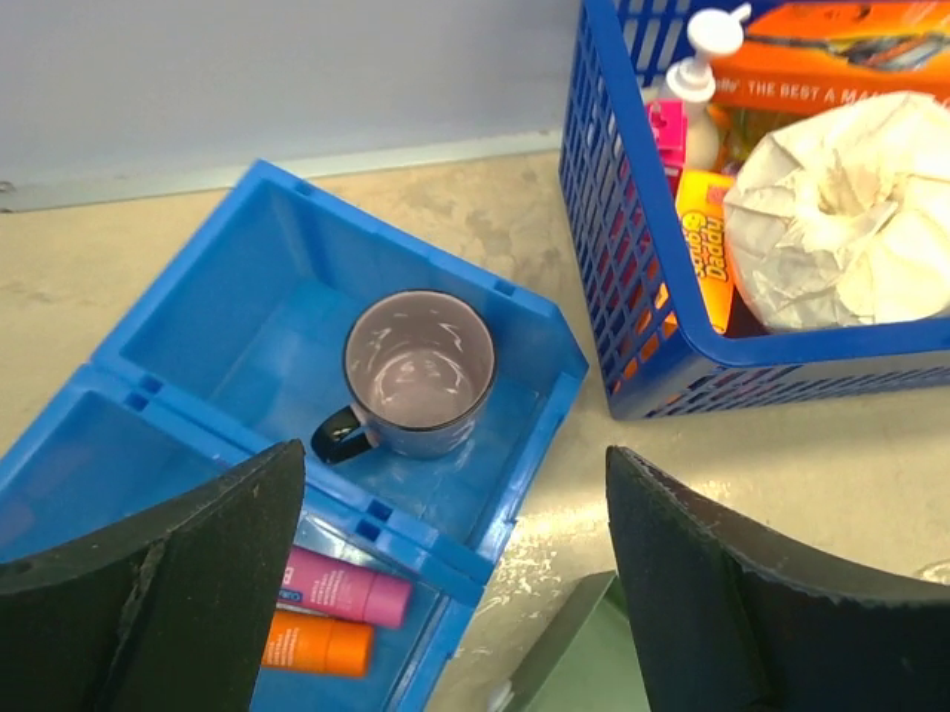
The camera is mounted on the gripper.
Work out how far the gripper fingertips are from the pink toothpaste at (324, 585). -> Right now, the pink toothpaste at (324, 585) is 236 mm from the gripper tips.
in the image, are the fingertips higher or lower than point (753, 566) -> In the image, the fingertips appear higher than point (753, 566).
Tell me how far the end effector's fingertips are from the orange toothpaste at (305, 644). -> Distance from the fingertips to the orange toothpaste at (305, 644): 244 mm.
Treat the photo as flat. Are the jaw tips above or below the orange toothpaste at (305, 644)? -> In the photo, the jaw tips are above the orange toothpaste at (305, 644).
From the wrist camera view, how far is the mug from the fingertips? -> The straight-line distance between the gripper tips and the mug is 261 mm.
